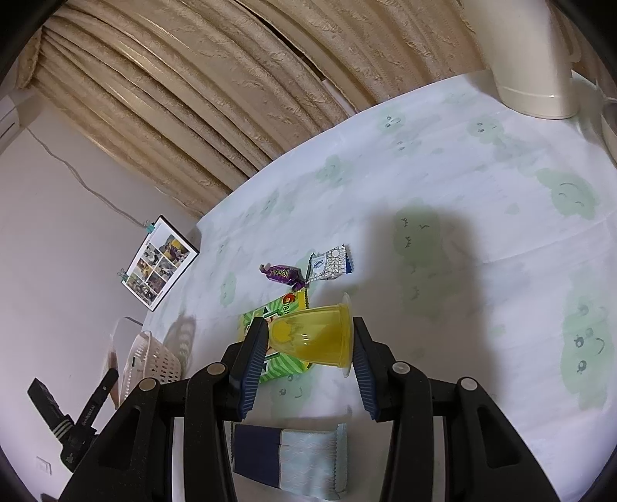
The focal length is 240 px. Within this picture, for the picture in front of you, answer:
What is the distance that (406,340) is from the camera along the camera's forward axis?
142 mm

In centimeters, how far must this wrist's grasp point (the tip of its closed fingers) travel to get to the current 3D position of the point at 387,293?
7.4

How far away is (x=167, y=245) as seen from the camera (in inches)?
21.08

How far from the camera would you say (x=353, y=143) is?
1.078ft

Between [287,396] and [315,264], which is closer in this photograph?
[287,396]

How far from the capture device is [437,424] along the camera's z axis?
9.8cm

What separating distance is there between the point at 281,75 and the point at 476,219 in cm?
74.7

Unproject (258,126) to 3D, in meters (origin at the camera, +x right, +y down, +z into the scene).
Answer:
(-0.183, -0.507, 0.769)

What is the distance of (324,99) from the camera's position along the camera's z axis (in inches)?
24.94

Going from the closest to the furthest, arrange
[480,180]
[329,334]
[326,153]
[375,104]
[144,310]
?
[329,334], [480,180], [326,153], [375,104], [144,310]

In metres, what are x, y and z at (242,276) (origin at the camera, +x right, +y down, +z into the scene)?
(-0.093, 0.021, 0.333)

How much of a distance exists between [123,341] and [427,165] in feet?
4.231

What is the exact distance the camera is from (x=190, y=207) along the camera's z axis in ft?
4.038

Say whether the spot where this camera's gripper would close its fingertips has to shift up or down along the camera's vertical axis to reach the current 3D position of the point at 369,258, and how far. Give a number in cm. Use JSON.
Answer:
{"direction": "up", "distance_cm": 4.0}

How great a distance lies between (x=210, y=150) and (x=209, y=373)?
101.5 cm

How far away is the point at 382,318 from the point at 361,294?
0.096 ft

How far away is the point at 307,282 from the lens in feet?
0.773

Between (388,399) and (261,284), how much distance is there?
24.0cm

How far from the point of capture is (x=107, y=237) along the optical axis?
0.886 meters

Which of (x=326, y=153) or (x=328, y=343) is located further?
(x=326, y=153)

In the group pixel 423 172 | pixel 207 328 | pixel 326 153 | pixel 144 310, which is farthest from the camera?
pixel 144 310

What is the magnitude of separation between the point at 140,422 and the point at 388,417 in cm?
7.9

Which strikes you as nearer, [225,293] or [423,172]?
[423,172]

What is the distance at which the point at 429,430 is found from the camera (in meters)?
0.046

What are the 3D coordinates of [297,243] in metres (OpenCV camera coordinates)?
(-0.012, -0.023, 0.286)

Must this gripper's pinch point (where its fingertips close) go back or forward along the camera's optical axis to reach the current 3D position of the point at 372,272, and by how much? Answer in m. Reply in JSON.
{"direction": "forward", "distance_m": 0.062}

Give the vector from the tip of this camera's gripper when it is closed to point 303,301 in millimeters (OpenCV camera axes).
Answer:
(-4, 1, 92)
